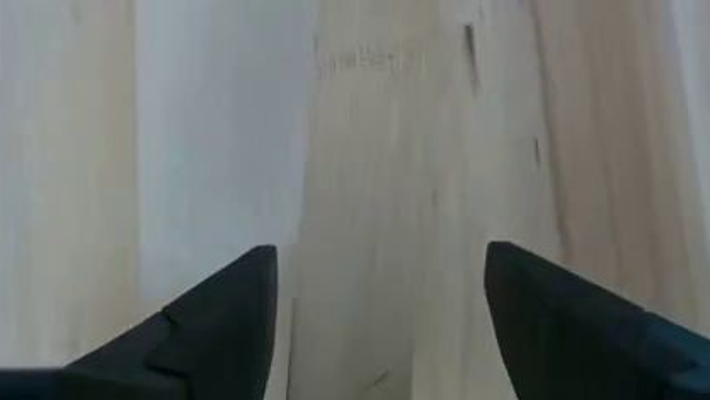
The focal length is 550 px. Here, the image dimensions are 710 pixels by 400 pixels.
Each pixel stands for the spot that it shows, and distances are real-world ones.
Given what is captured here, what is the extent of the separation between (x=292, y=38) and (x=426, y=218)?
0.054m

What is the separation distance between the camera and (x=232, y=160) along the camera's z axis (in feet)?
0.425

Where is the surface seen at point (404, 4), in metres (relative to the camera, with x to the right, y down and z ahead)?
(0.012, -0.048, 0.133)

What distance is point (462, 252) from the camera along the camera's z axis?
12.8 cm

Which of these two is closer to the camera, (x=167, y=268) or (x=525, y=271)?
(x=525, y=271)

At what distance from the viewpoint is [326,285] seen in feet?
0.418

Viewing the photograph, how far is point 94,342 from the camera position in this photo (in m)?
0.126

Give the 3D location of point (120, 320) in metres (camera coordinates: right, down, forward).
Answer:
(-0.054, 0.028, 0.126)

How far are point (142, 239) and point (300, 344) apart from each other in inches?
1.74

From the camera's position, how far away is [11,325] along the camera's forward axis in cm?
12.6

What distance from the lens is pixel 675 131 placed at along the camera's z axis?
5.14 inches

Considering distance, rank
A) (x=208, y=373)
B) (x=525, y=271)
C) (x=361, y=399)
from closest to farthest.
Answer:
(x=208, y=373) → (x=525, y=271) → (x=361, y=399)

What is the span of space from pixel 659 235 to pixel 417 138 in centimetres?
5.9

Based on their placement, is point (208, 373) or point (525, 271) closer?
point (208, 373)

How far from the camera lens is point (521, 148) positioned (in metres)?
0.130

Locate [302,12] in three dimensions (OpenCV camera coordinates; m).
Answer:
(-0.013, -0.046, 0.133)

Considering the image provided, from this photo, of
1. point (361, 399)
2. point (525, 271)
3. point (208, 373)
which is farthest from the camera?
point (361, 399)

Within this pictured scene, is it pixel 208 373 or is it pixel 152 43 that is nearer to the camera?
pixel 208 373

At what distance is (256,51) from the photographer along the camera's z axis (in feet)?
0.433

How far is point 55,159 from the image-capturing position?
0.424ft

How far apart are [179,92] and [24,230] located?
0.161ft

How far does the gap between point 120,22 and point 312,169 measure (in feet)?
0.198
